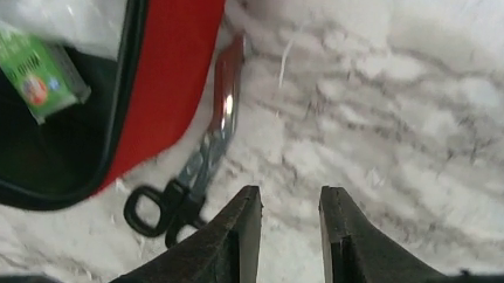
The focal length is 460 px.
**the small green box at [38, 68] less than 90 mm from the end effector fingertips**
no

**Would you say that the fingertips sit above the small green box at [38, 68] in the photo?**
no

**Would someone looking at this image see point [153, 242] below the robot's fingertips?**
yes

